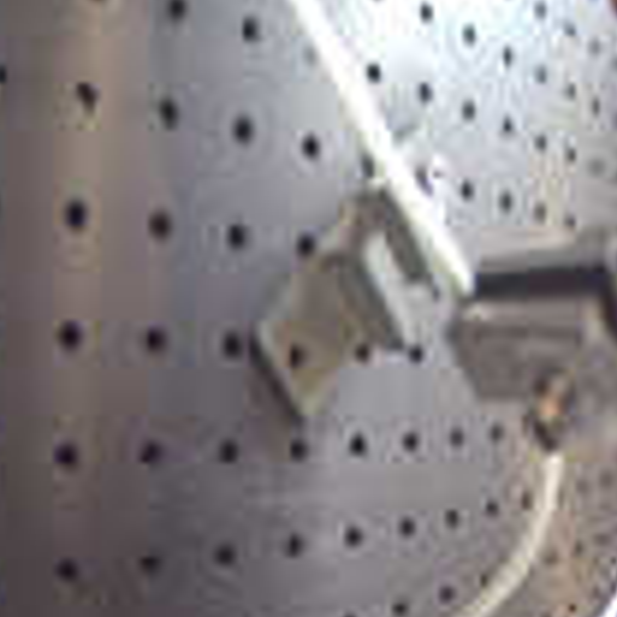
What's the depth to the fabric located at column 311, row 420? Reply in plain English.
The camera can't see the fabric from here.
